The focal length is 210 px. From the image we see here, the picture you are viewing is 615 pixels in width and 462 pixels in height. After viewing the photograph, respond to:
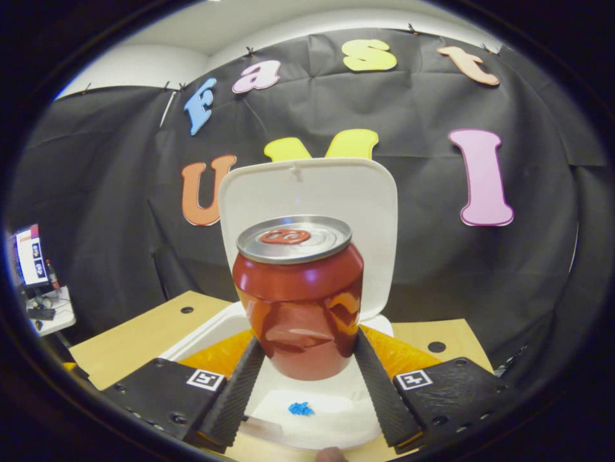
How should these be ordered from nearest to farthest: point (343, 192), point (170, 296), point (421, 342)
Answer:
point (343, 192) → point (421, 342) → point (170, 296)

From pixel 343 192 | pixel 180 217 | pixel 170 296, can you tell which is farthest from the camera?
pixel 170 296

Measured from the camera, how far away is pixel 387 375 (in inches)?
2.63

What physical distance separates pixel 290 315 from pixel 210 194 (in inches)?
29.49

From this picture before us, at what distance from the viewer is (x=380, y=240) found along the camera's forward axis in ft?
0.596

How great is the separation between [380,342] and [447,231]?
451 mm

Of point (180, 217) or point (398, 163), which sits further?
point (180, 217)

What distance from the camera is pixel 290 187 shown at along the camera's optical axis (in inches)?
7.57

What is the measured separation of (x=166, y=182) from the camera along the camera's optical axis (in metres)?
0.770

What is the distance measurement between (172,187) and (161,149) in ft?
0.982

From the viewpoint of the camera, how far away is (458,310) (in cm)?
44.6

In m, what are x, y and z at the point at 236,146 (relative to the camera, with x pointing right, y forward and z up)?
(-0.252, 0.642, 0.342)

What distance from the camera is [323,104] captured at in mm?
513

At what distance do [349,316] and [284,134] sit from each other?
0.620m

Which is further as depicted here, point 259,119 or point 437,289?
point 259,119

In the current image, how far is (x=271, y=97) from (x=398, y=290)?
2.676ft

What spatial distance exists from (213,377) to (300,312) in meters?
0.055

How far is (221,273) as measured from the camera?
72.3cm

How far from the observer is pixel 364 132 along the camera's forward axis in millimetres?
479

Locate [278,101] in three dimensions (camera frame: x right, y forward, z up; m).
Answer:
(-0.100, 0.561, 0.501)

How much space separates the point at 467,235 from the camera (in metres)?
0.400

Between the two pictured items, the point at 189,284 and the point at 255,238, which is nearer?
the point at 255,238

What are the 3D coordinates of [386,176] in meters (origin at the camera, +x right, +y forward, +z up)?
(0.070, 0.167, 0.056)
